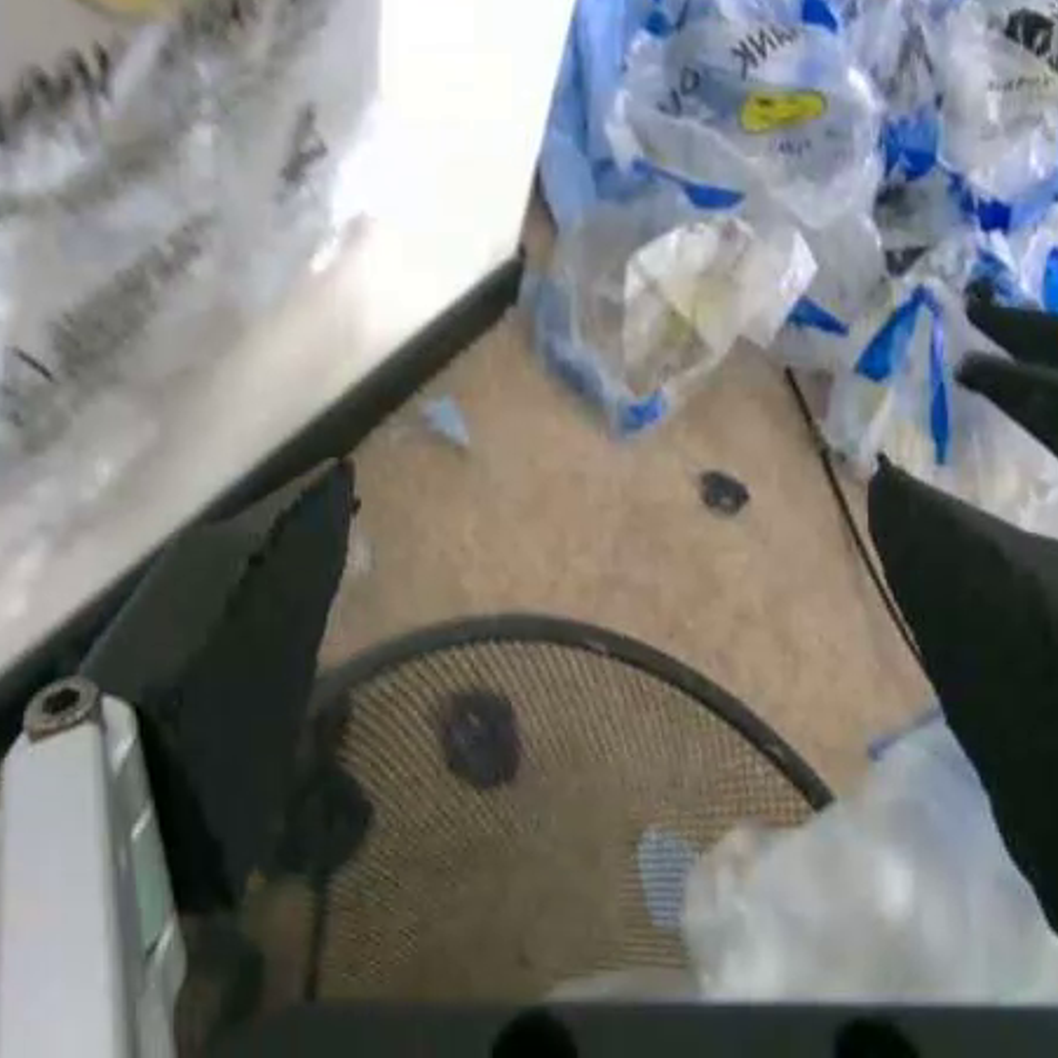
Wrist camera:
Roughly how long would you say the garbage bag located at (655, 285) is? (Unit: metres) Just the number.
0.267
